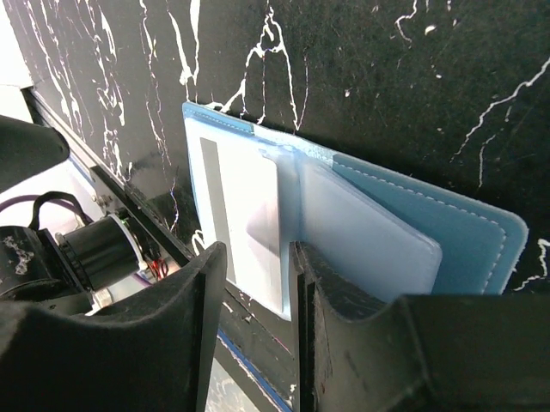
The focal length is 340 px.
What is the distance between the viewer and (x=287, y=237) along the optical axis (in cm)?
14.3

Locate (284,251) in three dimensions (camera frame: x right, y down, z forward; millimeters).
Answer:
(4, 18, 148)

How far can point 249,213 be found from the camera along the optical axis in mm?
154

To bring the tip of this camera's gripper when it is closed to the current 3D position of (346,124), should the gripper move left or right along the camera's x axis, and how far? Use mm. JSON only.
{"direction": "right", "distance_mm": 31}

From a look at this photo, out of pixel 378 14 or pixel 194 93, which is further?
pixel 194 93

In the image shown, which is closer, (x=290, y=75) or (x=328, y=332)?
(x=328, y=332)

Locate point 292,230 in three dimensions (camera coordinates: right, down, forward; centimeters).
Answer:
(0.7, 0.9, 14.0)

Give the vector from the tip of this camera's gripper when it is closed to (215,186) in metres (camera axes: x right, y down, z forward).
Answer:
(-0.021, -0.028, 0.016)

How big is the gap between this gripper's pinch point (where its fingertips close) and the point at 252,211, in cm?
1.6

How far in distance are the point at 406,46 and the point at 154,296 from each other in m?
0.091

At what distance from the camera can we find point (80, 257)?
0.285m

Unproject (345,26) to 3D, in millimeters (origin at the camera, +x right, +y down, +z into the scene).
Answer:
(20, -53, 98)

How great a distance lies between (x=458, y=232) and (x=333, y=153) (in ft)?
0.152

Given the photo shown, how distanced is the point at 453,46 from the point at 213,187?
0.117 m

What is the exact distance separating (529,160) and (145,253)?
310 millimetres

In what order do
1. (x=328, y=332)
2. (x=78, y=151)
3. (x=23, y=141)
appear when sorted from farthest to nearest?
(x=78, y=151) → (x=23, y=141) → (x=328, y=332)

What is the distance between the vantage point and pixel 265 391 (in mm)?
265

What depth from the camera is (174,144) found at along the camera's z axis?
20.8 cm

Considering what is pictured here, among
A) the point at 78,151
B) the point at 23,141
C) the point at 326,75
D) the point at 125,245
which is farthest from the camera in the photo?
the point at 78,151

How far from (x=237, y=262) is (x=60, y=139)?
0.340 feet

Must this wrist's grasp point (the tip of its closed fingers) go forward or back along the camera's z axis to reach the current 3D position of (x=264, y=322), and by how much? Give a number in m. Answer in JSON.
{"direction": "forward", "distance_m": 0.069}

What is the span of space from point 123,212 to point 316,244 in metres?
0.253

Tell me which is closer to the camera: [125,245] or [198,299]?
[198,299]

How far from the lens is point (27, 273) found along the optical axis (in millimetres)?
248

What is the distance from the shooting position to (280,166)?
0.424 feet

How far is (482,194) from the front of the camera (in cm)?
8.9

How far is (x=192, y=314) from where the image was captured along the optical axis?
80mm
